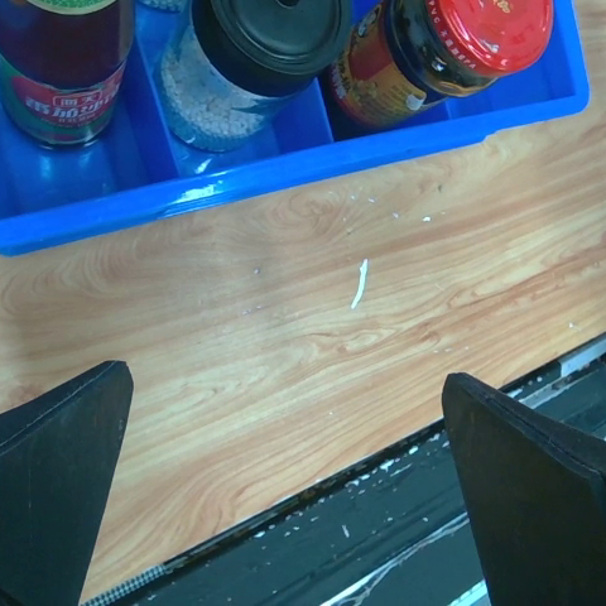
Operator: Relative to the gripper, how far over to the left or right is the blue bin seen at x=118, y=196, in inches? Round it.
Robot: 3 left
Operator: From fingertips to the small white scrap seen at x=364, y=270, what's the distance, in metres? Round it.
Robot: 0.22
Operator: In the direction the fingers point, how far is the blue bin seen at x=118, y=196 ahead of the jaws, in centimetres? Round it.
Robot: 9
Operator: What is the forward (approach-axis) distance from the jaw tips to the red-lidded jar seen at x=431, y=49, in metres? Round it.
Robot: 0.15
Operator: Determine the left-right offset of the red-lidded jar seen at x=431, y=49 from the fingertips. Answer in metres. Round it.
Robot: 0.06 right
